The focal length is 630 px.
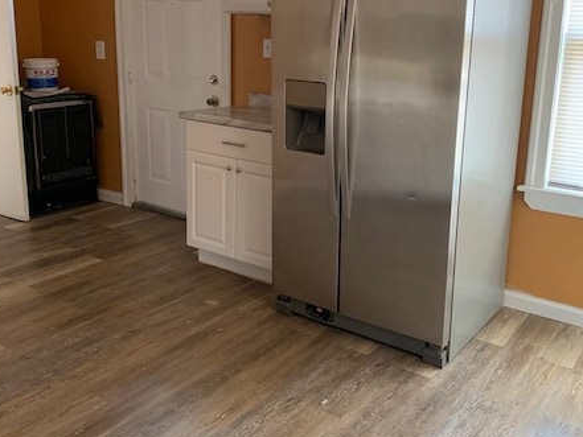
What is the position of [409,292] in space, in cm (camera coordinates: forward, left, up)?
(272, -51, -32)

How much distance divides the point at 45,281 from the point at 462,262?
2.26 meters

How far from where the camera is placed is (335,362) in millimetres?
2775

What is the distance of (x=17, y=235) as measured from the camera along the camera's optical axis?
4.30m

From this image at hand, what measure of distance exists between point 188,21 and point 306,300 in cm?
225

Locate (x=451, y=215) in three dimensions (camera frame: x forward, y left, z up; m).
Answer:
(2.55, -0.65, 0.01)

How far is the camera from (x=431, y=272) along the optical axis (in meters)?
2.64

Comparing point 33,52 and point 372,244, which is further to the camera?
point 33,52

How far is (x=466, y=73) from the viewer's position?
2399mm

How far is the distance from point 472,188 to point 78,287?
216cm

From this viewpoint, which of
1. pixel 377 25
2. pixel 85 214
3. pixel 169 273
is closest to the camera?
pixel 377 25

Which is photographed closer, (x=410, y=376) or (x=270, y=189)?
(x=410, y=376)

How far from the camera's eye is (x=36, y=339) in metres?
2.94

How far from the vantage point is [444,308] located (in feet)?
8.68

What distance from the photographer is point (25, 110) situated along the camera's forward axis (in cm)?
454

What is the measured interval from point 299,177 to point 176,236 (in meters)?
1.64

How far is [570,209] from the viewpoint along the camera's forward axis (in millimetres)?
2974

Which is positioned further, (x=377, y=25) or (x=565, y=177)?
(x=565, y=177)

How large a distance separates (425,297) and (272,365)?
0.71 m

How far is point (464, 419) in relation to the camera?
239 cm

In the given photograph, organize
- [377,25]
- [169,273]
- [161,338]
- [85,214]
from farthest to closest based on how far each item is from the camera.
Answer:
[85,214] > [169,273] > [161,338] > [377,25]

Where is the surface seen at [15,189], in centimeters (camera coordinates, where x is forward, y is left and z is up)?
(451, 193, 21)

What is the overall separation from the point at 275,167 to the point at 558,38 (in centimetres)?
144
